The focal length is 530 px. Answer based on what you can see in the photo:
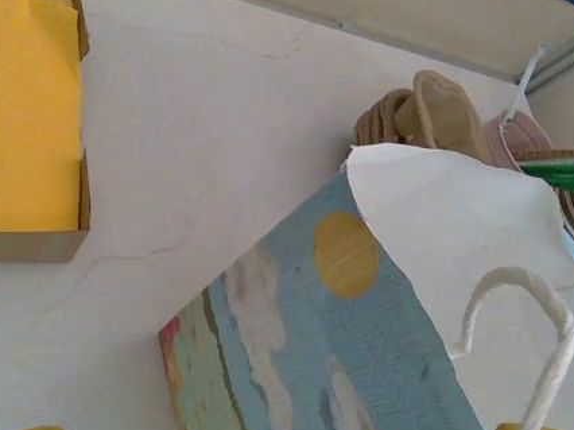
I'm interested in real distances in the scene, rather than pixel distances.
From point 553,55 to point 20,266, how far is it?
33.55 inches

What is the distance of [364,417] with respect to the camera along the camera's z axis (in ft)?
0.634

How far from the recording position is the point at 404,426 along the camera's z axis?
0.582 feet

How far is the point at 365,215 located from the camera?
183 mm

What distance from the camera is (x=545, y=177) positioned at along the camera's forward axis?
0.540m

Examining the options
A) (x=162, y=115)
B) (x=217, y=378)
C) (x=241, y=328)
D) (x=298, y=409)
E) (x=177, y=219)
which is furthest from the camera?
(x=162, y=115)

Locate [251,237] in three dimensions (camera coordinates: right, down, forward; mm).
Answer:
(-31, 20, 464)

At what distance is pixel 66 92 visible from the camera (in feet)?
1.272

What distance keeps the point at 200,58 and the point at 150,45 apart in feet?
0.161

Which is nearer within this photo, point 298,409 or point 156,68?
point 298,409

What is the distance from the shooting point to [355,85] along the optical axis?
634 millimetres

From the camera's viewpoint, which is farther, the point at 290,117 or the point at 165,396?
the point at 290,117

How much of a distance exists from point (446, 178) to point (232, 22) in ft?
1.380

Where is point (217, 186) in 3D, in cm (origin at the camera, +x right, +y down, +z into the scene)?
(-6.1, -2.4, 46.6)

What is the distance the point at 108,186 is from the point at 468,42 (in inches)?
23.93

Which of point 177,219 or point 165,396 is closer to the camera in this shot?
point 165,396

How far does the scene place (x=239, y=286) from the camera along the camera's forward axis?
0.266 m

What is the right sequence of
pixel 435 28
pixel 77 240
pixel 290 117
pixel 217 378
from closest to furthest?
pixel 217 378
pixel 77 240
pixel 290 117
pixel 435 28

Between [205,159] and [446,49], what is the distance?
49.2cm

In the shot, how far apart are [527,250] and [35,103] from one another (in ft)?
1.081

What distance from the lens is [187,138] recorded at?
18.50 inches

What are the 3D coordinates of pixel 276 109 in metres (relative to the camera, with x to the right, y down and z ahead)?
(-0.011, -0.106, 0.546)

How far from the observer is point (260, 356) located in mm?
251
